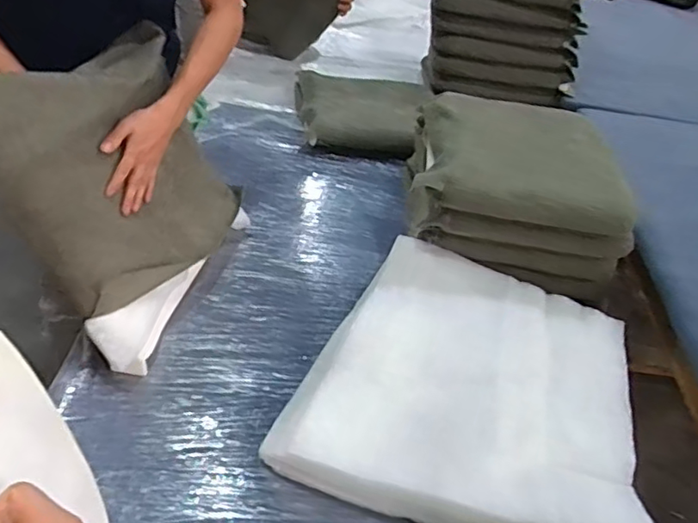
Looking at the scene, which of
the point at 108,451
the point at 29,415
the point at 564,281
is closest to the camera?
the point at 29,415

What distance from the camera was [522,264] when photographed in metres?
1.152

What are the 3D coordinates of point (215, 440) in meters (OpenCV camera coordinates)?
(-0.208, 0.280, 0.916)

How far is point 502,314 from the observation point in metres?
1.092

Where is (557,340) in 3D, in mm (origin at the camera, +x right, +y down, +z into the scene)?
(383, 145, 1040)

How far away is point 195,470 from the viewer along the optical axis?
882mm

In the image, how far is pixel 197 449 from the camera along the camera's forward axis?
2.968 feet

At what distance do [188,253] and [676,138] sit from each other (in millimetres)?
1456

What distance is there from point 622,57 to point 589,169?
1275mm

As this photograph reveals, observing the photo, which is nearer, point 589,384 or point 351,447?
point 351,447

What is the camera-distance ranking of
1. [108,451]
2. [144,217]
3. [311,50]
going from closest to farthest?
[108,451]
[144,217]
[311,50]

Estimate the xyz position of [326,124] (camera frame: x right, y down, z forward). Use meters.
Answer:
(-0.058, -0.363, 1.533)

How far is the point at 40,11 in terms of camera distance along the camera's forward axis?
95.6 centimetres

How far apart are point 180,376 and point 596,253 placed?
81.9 cm

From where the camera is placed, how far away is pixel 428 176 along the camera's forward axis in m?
1.100

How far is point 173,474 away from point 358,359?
325 millimetres

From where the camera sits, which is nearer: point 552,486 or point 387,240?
point 552,486

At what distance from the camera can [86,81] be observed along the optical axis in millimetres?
875

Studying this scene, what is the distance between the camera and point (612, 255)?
112.5 cm

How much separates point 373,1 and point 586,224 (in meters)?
1.779

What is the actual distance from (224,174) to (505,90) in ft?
3.107

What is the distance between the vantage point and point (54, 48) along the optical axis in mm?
982
